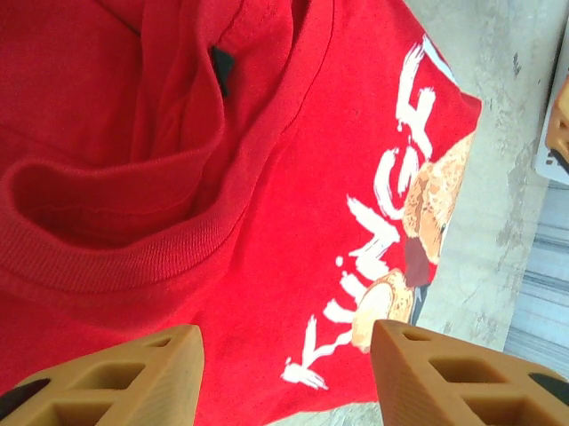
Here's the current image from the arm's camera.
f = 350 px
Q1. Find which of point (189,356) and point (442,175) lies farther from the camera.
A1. point (442,175)

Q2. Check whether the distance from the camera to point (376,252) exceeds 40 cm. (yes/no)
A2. no

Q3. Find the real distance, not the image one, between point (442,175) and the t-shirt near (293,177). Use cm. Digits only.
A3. 13.2

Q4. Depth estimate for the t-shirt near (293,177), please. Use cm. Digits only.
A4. 16.2

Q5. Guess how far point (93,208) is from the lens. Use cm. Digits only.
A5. 10.2

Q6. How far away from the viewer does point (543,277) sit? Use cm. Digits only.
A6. 65.5

